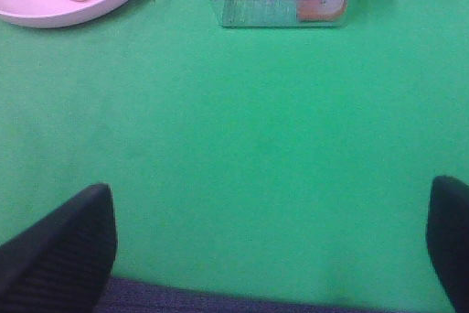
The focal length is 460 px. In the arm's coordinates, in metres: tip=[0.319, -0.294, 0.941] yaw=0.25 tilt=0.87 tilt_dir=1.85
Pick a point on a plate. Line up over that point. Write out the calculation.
Plate: at (20, 5)
Where the gripper would land: (272, 293)
Gap right in the picture ≈ -0.252 m
Gap up in the picture ≈ 0.276 m
Picture right, in the arm's axes = (cos(yaw), sin(yaw)) = (cos(0.25), sin(0.25)) = (0.969, 0.247)
Picture up, in the arm's axes = (-sin(yaw), cos(yaw)) = (-0.247, 0.969)
Move = gap right × picture right + gap up × picture up = -0.252 × (0.969, 0.247) + 0.276 × (-0.247, 0.969) = (-0.312, 0.205) m
Target = tip + move = (0.319, -0.294) + (-0.312, 0.205) = (0.007, -0.089) m
Length of the move = √((-0.312)² + 0.205²) = 0.373 m
Lined up before the move (within 0.02 m)? 0.373 ≥ 0.02, so no
